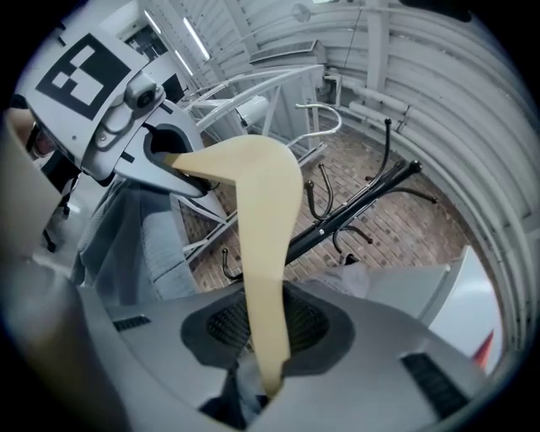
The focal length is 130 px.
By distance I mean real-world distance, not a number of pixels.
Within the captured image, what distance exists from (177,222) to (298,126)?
4.166 ft

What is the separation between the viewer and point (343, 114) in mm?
1090

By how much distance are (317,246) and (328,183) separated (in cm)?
49.3

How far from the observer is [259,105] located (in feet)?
2.053

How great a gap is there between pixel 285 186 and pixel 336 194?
878mm

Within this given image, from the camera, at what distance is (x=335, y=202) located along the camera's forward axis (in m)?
0.822

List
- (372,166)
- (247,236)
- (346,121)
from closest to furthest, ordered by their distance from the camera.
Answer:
(247,236) → (372,166) → (346,121)

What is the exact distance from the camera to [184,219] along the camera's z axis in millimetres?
1168

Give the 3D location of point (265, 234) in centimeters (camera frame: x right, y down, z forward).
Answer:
(-0.4, 1.3, 9.0)

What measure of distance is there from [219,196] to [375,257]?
4.239ft

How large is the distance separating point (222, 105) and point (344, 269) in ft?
2.155

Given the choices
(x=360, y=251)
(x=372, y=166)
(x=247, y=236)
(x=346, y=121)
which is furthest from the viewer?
(x=346, y=121)

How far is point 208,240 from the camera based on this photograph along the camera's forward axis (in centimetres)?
87.3

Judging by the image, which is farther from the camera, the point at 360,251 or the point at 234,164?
the point at 360,251

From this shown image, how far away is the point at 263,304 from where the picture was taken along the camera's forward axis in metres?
0.081

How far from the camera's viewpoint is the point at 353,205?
294mm

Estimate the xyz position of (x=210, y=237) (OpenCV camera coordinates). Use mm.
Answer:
(-442, 155, 877)

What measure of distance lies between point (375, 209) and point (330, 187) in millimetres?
631

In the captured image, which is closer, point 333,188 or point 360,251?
point 360,251

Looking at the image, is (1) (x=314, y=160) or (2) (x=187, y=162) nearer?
(2) (x=187, y=162)

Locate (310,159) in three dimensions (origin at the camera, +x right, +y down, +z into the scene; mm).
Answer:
(341, -482, 1008)

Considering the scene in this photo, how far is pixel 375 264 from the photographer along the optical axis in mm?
612

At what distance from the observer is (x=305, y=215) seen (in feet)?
2.792
